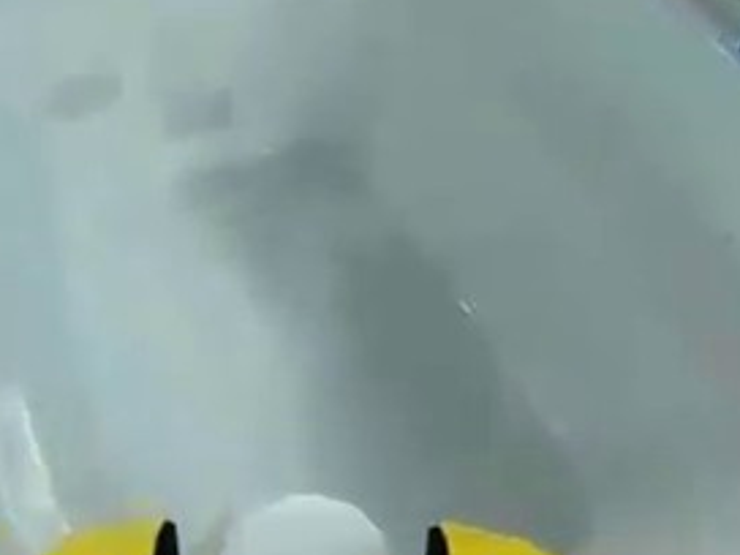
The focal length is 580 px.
The depth gap between point (616, 515) and the farther point (251, 257) is 10.7 centimeters.
A string stretched from point (72, 246) to point (251, 257) would measure 11.7 centimeters.
The actual distance between point (567, 463) and point (31, 167) is close to 35.9 centimeters.
Along the camera's viewing axis, point (31, 167) is 30.3 centimeters out.
Measured from the camera, point (461, 140) is 32.6 centimeters away.
Measured from the camera, point (567, 463) is 29.3 centimeters away.
